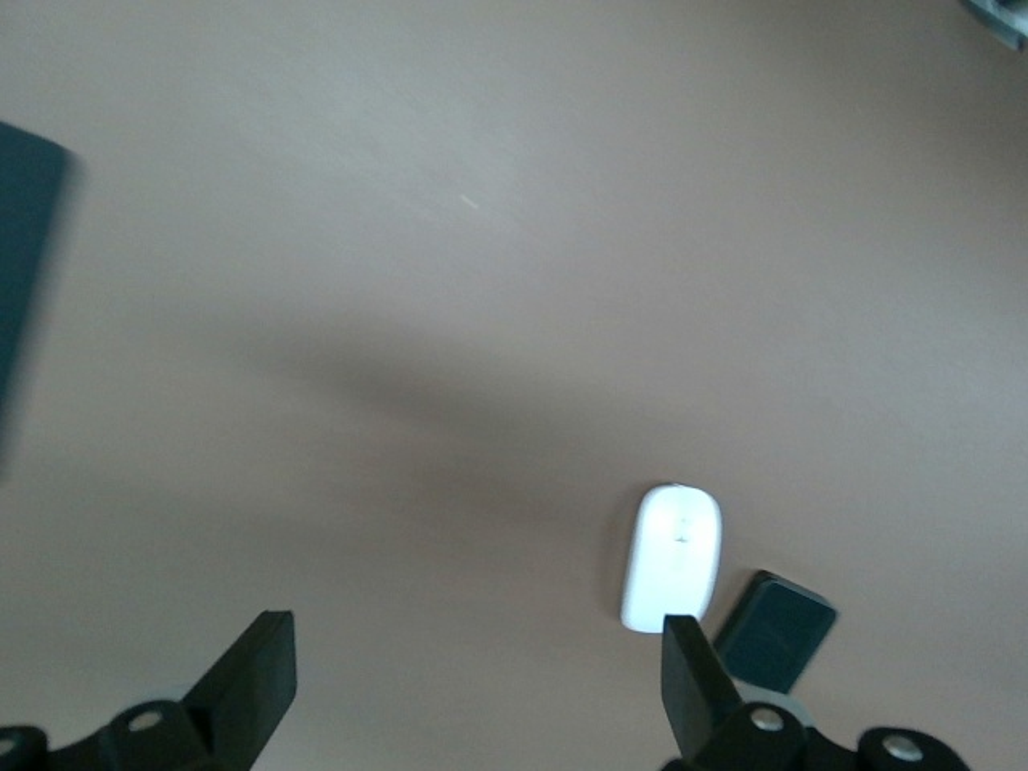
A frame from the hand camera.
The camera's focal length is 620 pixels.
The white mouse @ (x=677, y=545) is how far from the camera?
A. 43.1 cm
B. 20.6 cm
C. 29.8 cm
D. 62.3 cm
A
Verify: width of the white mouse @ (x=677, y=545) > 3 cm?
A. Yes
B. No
A
